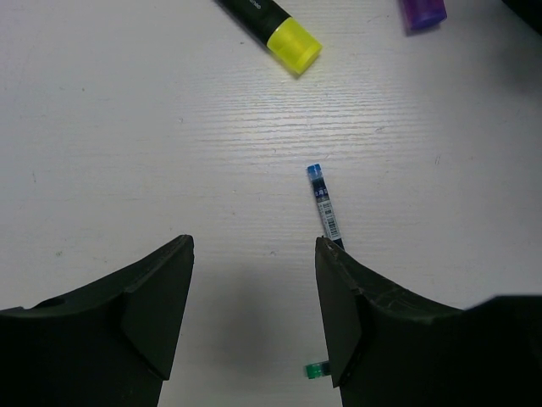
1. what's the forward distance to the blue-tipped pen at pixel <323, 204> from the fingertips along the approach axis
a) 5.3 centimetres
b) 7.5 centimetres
b
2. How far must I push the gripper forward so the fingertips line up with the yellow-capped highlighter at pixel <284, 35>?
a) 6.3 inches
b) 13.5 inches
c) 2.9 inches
a
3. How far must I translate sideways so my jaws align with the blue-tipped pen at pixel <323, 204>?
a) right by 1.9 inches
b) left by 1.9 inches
a
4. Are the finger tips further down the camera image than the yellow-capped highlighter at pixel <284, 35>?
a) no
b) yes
b
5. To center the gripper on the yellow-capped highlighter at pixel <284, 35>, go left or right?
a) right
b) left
a
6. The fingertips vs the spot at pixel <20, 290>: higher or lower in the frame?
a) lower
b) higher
b
